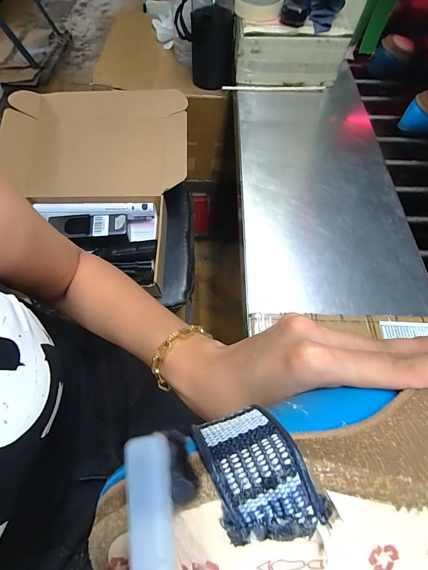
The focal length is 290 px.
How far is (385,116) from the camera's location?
575 mm

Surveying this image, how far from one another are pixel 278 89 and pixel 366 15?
0.247 metres

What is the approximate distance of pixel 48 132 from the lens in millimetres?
663

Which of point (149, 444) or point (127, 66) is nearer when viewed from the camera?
point (149, 444)

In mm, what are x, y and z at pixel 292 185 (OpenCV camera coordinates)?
(119, -156, 431)

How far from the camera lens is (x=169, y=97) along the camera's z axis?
62.2 cm

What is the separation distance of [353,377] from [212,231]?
3.725ft

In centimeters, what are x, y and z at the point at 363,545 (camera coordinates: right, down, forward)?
(5.0, 8.7, 10.7)

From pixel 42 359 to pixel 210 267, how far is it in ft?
3.583

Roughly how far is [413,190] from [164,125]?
546mm

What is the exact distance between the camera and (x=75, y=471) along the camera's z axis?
30.4 centimetres

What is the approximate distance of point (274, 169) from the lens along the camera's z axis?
17.62 inches

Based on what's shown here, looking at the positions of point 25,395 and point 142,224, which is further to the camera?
point 142,224

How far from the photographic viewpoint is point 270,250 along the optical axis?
0.390 metres

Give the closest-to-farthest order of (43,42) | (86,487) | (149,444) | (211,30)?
1. (149,444)
2. (86,487)
3. (211,30)
4. (43,42)

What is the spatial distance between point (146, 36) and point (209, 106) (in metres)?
0.302

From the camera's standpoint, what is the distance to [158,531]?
3.47 inches

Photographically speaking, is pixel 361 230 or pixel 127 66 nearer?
pixel 361 230

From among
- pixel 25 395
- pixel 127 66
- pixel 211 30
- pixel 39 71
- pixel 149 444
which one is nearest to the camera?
pixel 149 444

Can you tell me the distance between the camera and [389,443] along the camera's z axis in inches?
4.53

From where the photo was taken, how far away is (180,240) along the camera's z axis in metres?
0.639

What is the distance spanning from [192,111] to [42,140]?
375 millimetres

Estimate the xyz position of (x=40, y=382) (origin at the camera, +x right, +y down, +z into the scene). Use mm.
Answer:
(-111, 60, 187)
